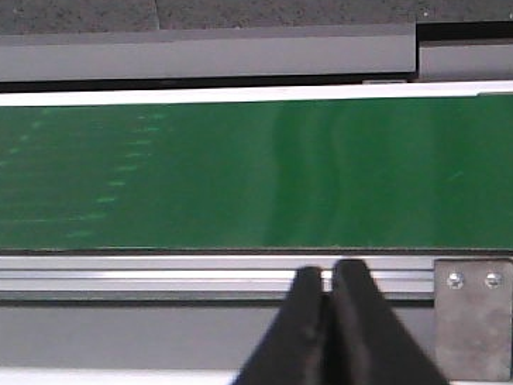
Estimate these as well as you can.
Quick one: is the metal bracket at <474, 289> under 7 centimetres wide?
Yep
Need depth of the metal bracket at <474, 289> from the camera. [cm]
30.0 centimetres, roughly.
